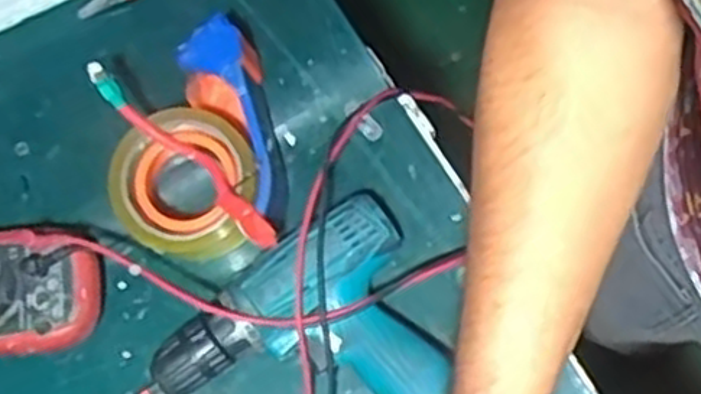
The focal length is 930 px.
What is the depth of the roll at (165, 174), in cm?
64.3
